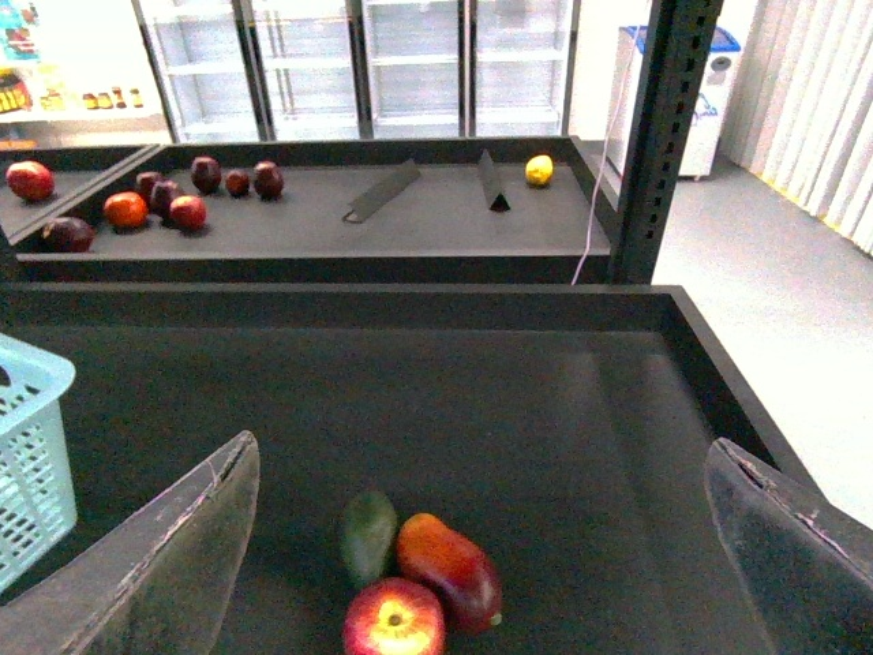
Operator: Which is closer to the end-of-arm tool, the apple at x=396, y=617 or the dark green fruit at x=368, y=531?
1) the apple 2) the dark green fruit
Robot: 1
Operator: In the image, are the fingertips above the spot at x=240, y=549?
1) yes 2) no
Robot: 1
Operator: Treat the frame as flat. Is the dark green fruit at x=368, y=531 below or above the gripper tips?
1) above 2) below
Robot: 2
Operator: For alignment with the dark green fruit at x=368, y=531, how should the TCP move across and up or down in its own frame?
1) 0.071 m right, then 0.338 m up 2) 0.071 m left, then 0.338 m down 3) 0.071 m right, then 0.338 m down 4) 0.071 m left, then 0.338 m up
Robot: 2
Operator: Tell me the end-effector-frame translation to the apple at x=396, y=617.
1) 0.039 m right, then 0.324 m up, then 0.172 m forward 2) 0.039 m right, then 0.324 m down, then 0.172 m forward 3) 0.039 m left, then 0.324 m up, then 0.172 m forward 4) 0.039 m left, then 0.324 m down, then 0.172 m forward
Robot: 4
